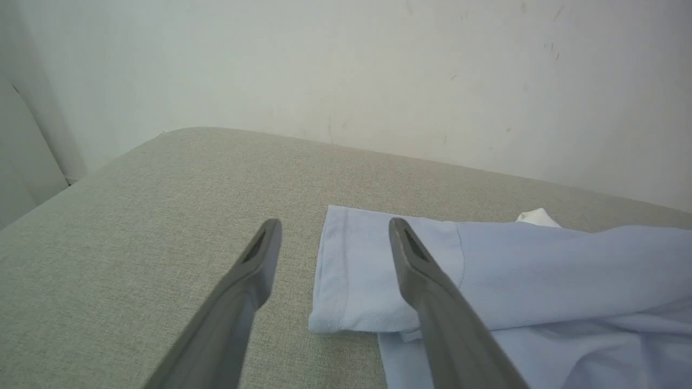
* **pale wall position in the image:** [379, 69]
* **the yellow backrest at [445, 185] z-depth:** can't see any yellow backrest
